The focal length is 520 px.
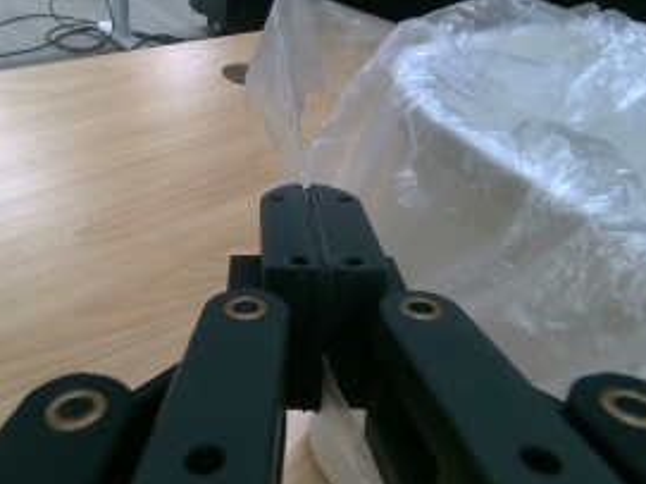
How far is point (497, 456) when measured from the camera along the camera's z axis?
5.3 centimetres

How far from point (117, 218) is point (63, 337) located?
8.8cm

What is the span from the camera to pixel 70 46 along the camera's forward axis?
1.777 m

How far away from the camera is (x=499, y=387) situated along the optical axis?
2.47 inches

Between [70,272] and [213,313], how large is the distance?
20.9 centimetres

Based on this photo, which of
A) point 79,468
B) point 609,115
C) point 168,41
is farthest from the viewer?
point 168,41

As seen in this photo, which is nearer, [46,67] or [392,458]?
[392,458]

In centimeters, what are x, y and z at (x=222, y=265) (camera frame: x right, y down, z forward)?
(-5.5, 1.3, 27.9)

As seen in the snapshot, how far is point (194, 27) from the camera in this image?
2.117 m

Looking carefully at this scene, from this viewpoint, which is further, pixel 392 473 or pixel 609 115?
pixel 609 115

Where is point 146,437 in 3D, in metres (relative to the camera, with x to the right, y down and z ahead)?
(-0.022, 0.025, 0.063)

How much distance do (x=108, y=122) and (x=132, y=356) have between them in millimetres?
208

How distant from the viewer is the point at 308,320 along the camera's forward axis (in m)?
0.086

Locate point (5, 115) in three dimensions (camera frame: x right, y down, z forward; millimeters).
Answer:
(-223, -89, 343)

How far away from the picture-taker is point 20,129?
334mm

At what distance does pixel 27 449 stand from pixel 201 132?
1.150 feet

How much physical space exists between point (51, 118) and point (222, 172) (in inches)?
5.21

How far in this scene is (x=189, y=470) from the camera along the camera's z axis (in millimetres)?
50

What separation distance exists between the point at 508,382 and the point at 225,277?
22.2cm

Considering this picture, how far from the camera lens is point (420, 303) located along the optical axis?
0.265 feet

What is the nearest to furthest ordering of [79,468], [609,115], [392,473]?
1. [79,468]
2. [392,473]
3. [609,115]

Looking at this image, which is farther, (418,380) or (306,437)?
(306,437)

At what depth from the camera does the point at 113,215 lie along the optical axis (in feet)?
0.950
